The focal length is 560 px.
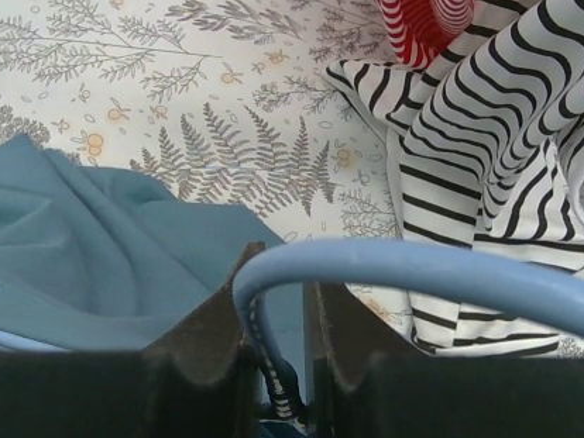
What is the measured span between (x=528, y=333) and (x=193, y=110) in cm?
28.1

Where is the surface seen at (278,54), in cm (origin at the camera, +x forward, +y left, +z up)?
(42.9, 1.1, 13.0)

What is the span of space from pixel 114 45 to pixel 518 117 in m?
0.296

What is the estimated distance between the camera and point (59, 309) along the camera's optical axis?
258 mm

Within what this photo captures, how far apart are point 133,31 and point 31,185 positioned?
0.150m

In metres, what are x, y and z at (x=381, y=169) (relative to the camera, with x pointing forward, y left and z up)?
(0.417, -0.068, 0.038)

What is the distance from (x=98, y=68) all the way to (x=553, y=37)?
1.055 ft

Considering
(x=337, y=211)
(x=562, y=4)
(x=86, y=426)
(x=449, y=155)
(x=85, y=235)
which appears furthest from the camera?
(x=337, y=211)

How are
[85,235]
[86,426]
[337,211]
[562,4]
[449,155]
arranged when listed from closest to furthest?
[86,426]
[562,4]
[85,235]
[449,155]
[337,211]

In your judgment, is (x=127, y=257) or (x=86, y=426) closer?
(x=86, y=426)

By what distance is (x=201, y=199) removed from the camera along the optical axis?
396 mm

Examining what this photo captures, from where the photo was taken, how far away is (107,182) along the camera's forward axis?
364 mm

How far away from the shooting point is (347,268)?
0.061 metres

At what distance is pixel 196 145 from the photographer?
404 mm

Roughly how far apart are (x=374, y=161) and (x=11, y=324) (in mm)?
266

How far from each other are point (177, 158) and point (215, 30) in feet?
0.361

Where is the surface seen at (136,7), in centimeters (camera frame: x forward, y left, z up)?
(42.3, 12.2, 16.5)

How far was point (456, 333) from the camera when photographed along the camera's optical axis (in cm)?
37.7

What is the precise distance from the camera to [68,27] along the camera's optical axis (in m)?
0.413

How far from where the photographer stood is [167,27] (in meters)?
0.423

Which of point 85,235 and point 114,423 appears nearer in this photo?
point 114,423

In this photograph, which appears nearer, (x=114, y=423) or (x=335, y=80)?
(x=114, y=423)

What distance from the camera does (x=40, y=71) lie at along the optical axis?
40.3 cm
